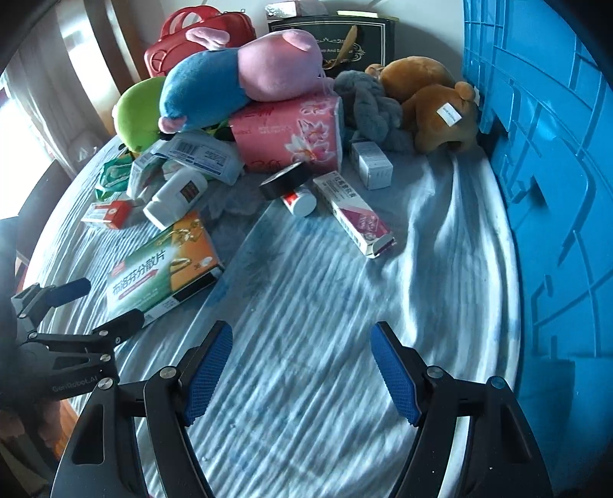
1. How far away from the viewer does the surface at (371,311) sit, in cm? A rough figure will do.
approximately 18 cm
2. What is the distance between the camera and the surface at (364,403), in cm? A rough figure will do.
approximately 15 cm
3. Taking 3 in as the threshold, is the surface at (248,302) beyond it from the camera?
yes
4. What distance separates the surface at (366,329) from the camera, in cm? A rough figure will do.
approximately 17 cm
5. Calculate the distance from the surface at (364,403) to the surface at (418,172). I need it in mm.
approximately 238 mm
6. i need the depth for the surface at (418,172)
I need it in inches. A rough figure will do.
approximately 9 in
